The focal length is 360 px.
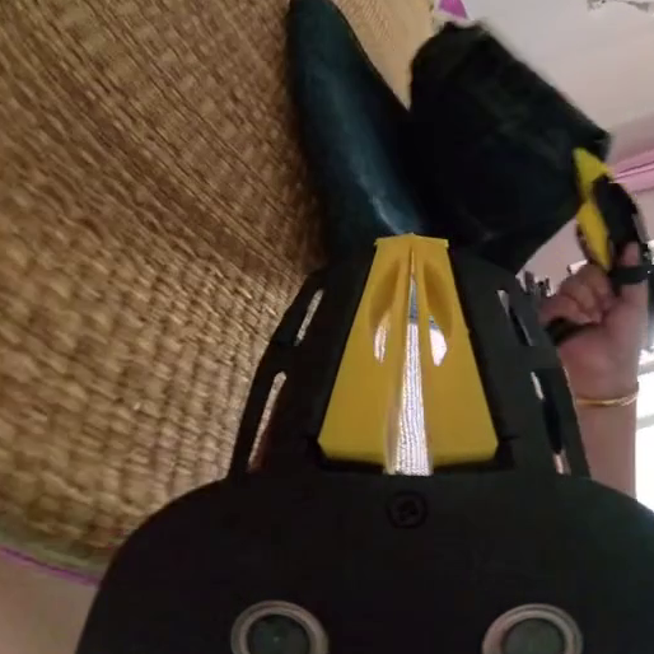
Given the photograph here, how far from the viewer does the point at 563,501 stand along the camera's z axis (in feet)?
0.156

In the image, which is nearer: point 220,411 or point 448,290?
point 448,290

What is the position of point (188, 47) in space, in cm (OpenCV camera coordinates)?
(-6.9, -11.4, 12.2)

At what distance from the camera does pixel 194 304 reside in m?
0.128

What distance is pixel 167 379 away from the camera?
117 mm

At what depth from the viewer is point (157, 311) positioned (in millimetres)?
116

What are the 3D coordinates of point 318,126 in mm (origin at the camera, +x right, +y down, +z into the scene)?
(-8, -105, 174)

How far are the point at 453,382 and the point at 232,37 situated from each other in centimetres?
18.9

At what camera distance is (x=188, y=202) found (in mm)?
128

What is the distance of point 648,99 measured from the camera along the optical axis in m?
1.214

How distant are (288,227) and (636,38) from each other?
7.379ft

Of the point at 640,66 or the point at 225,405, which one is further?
the point at 640,66

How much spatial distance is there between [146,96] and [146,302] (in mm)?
74

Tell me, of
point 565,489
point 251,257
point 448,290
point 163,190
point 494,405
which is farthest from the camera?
point 251,257

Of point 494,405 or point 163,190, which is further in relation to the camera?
point 163,190

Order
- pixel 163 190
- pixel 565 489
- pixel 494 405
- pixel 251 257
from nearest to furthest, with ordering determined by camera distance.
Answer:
1. pixel 565 489
2. pixel 494 405
3. pixel 163 190
4. pixel 251 257

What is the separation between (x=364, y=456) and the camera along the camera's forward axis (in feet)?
0.228

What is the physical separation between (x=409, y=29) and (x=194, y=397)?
778 millimetres

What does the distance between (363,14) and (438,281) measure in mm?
418

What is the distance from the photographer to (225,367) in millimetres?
137

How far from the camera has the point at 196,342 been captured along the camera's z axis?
128 mm

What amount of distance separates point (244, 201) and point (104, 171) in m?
0.064

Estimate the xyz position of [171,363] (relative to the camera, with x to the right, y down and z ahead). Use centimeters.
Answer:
(-5.2, 1.4, 11.9)
